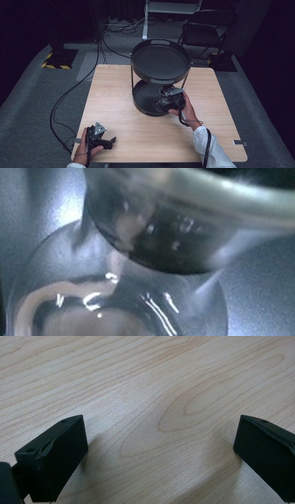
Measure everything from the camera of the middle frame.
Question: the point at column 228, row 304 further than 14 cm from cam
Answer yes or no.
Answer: Yes.

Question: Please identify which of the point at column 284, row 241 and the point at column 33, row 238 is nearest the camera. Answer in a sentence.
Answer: The point at column 33, row 238 is closest.

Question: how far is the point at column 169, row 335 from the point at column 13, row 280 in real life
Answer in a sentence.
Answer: I get 8.4 cm.

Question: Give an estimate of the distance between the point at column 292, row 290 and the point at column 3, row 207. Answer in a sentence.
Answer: That's roughly 17.3 cm.

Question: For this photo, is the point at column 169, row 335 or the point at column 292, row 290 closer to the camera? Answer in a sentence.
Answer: It looks like the point at column 169, row 335 is nearer.

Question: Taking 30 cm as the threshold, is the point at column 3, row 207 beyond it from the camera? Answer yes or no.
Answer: No.

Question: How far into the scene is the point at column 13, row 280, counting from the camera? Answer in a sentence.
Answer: Its depth is about 17.1 cm.

